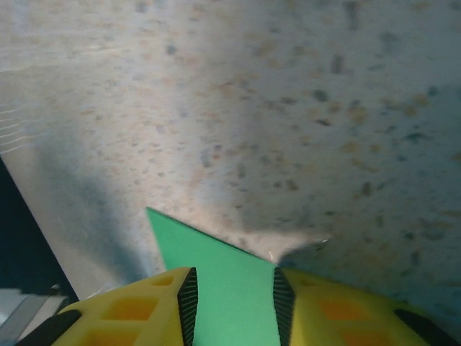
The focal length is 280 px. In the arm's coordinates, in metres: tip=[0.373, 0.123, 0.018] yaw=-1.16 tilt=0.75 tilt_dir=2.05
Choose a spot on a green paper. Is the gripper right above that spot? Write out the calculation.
Green paper: at (235, 315)
Where the gripper would land: (256, 262)
Gap right in the image ≈ -0.012 m
Gap up in the image ≈ -0.042 m
Image right, in the arm's axes = (cos(yaw), sin(yaw)) = (cos(-1.16), sin(-1.16)) = (0.399, -0.917)
Image up, in the arm's axes = (-sin(yaw), cos(yaw)) = (0.917, 0.399)
Move = gap right × image right + gap up × image up = -0.012 × (0.399, -0.917) + (-0.042) × (0.917, 0.399) = (-0.043, -0.006) m
Goal = tip + move = (0.373, 0.123) + (-0.043, -0.006) = (0.330, 0.117) m
Distance to move = √((-0.043)² + (-0.006)²) = 0.043 m
Lined up (within 0.02 m)? 0.043 ≥ 0.02, so no
